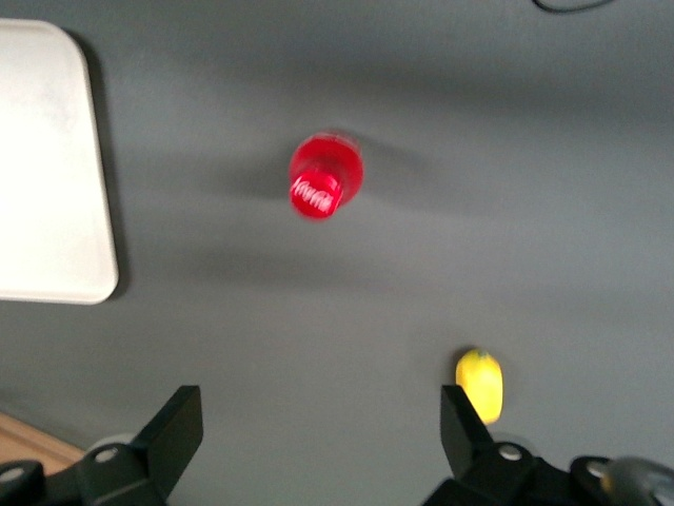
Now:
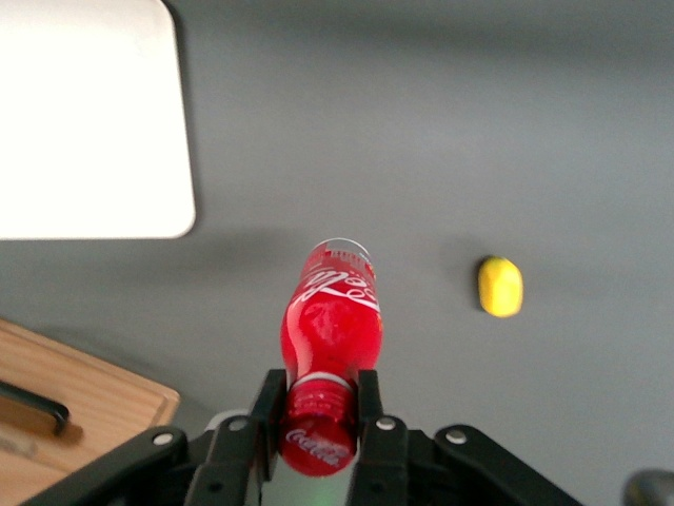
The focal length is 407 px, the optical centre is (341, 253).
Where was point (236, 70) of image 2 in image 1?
[163, 118]
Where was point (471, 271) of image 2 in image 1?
[448, 362]
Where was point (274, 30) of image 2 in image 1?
[206, 73]
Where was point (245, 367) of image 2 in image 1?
hidden
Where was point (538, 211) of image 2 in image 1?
[535, 298]
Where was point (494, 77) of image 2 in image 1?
[481, 136]
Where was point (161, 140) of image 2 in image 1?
[80, 195]
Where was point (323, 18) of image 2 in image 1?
[266, 60]
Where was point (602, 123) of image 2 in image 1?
[623, 198]
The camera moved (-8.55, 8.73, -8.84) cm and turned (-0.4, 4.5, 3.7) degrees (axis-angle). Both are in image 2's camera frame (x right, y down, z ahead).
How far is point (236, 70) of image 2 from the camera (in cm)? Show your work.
In image 1: (163, 118)
Lens distortion: small
Corrected for the turn = (163, 118) rotated by (0.4, -4.5, -3.7) degrees = (114, 123)
Shift in x = 114 - 236 = -122 px
Pixels from centre = 114 - 341 = -227 px
Depth = (focal length * move right - pixels from centre * move ahead) / shift = (407 * (-8.55) - (-227) * (-8.84)) / (-122) = (-3479.85 - 2006.68) / (-122) = -5486.53 / (-122) = 45.0 cm
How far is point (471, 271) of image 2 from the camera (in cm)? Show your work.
In image 1: (448, 362)
Lens distortion: small
Corrected for the turn = (448, 362) rotated by (0.4, -4.5, -3.7) degrees = (421, 351)
Shift in y = 351 - 271 = 80 px
Pixels from centre = 351 - 253 = 98 px
Depth = (focal length * move down - pixels from centre * move ahead) / shift = (407 * 8.73 - 98 * (-8.84)) / 80 = (3553.11 - (-866.32)) / 80 = 4419.43 / 80 = 55.2 cm
